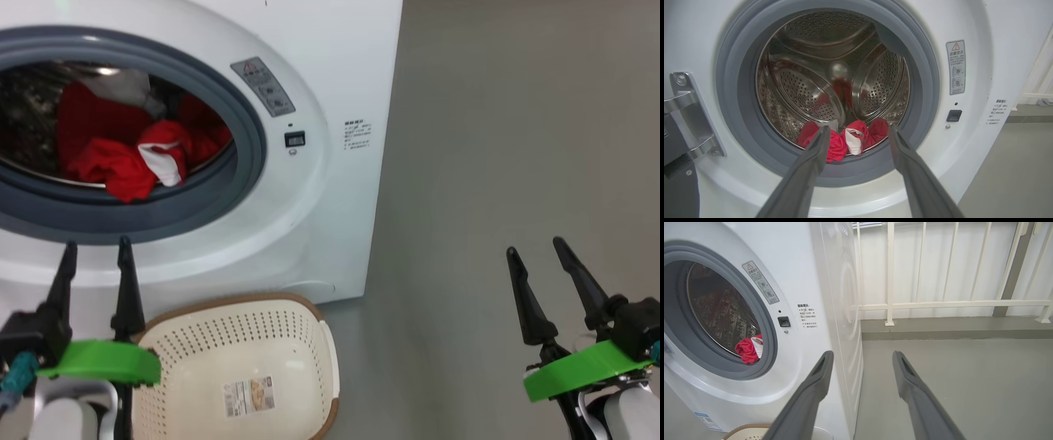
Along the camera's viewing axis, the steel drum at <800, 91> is 0.601 meters out.
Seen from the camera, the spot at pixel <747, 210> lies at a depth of 0.297 meters.
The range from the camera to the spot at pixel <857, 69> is 0.561 meters.
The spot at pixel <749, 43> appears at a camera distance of 0.179 meters.
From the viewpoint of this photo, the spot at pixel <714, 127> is 0.227 meters away.
